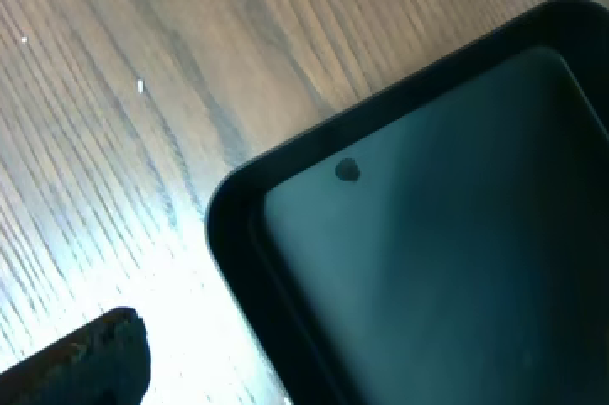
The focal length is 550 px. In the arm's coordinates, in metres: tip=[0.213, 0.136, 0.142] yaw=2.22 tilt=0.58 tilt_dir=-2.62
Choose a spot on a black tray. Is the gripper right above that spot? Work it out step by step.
Black tray: pixel (441, 236)
Where the gripper would land: (344, 256)
Error right in the image ≈ 0.044 m
Error up in the image ≈ 0.009 m
Image right, in the arm's axes = (cos(yaw), sin(yaw)) = (cos(2.22), sin(2.22)) = (-0.605, 0.797)
Image up, in the arm's axes = (-sin(yaw), cos(yaw)) = (-0.797, -0.605)
Move = error right × image right + error up × image up = 0.044 × (-0.605, 0.797) + 0.009 × (-0.797, -0.605) = (-0.034, 0.030) m
New position = tip + move = (0.213, 0.136) + (-0.034, 0.030) = (0.179, 0.166) m
Length of the move = √((-0.034)² + 0.030²) = 0.045 m
Lined up (within 0.02 m)? 0.045 ≥ 0.02, so no
